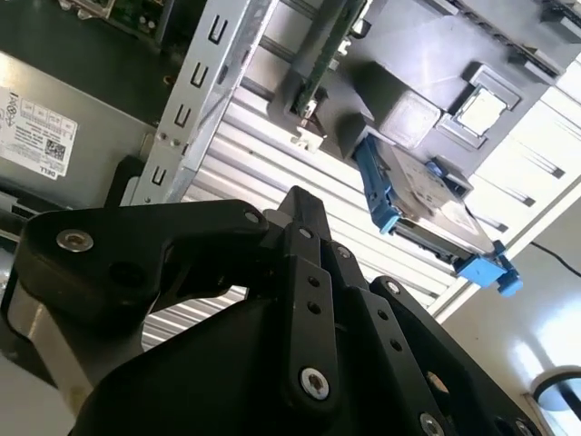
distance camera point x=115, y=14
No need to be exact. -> 281 millimeters
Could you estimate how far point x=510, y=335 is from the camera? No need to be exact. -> 1708 millimeters
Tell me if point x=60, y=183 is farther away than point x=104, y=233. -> Yes
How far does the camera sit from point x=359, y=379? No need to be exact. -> 77 millimeters
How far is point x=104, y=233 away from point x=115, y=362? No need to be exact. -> 27 millimeters
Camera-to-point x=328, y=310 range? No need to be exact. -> 83 millimeters
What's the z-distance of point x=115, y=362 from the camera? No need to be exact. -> 64 millimeters
